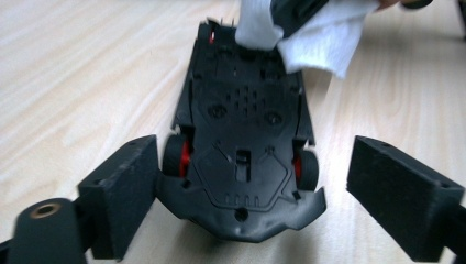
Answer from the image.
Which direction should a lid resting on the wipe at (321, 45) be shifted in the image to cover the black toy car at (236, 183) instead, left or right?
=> Left
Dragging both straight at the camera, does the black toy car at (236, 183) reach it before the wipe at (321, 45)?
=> Yes
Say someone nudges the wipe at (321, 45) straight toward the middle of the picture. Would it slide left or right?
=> Left
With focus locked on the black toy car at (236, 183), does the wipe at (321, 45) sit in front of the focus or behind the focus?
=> Behind the focus
